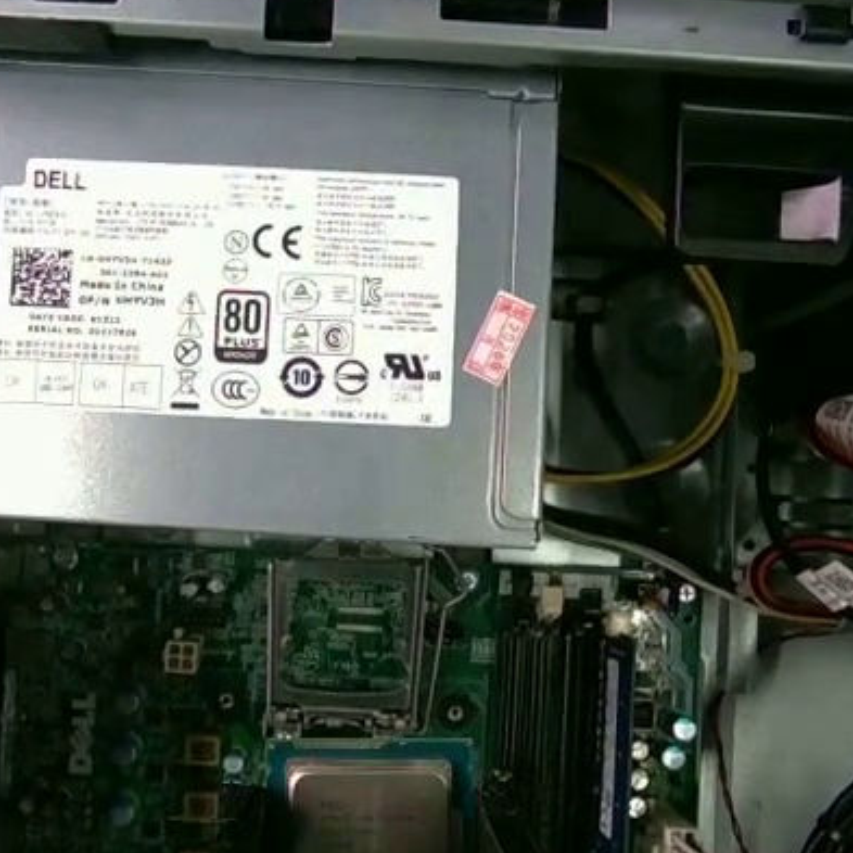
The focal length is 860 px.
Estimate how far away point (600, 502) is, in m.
0.295
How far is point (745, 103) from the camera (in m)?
0.145
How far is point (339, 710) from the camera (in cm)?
27.9
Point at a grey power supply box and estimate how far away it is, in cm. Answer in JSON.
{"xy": [170, 291], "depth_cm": 14.4}
